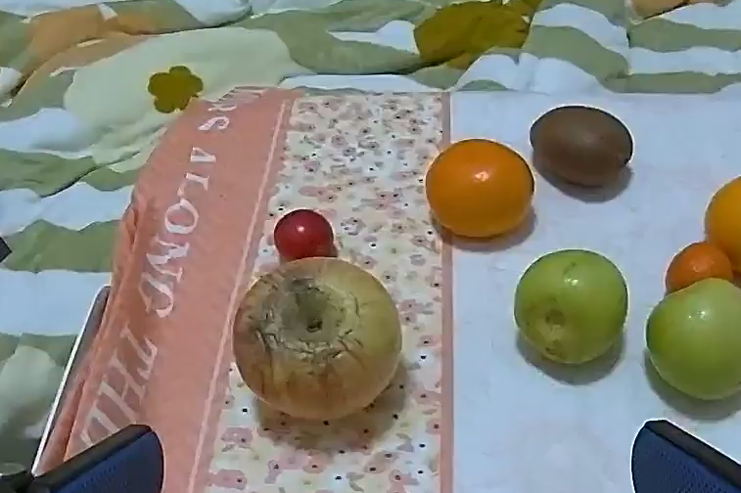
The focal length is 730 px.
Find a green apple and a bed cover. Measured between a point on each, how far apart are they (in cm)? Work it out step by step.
Green apple: at (571, 300), depth ≈ 31.7 cm
Bed cover: at (54, 31), depth ≈ 91.3 cm
Offset across the image ≈ 65.8 cm
Depth offset = 91.3 - 31.7 = 59.6 cm
Total distance = √(offset across the image² + depth offset²) = √(65.8² + 59.6²) = 88.8 cm
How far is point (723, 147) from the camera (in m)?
0.452
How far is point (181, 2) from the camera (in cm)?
98.0
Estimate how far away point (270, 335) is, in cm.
29.6
